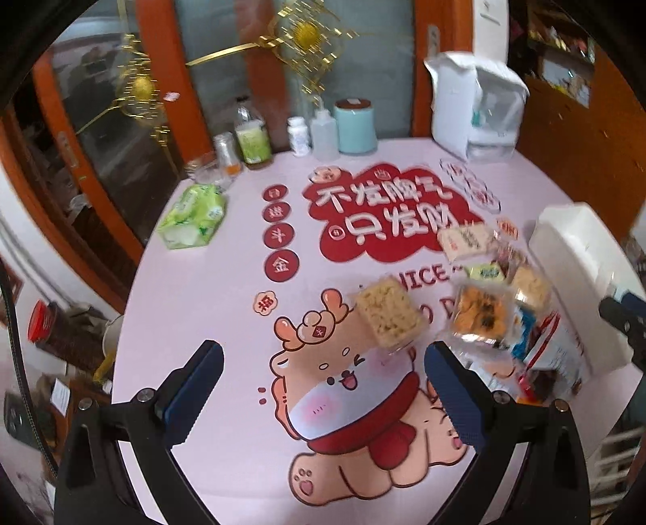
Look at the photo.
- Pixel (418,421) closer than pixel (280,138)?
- Yes
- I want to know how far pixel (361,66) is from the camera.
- 0.478 metres
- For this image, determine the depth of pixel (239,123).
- 0.479 metres
